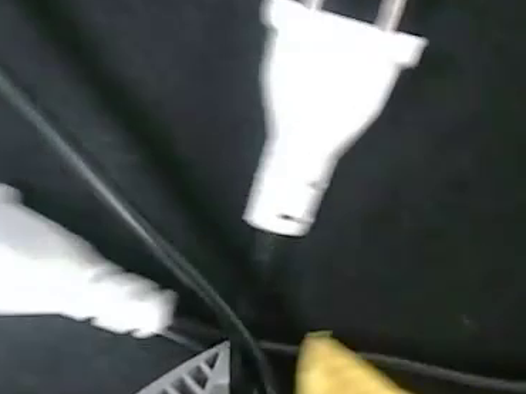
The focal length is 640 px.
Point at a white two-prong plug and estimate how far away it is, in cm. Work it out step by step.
Location: (323, 71)
Edges: (261, 75), (394, 86)
Size in pixels = √((394 − 261)² + (86 − 75)²) = 133 px
Real size ≈ 2.0 cm
Distance = focal length × real size / size in pixels = 640 × 2.0 / 133 = 9.6 cm
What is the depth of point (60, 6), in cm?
9.5
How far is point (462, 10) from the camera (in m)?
0.095
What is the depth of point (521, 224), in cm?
10.4
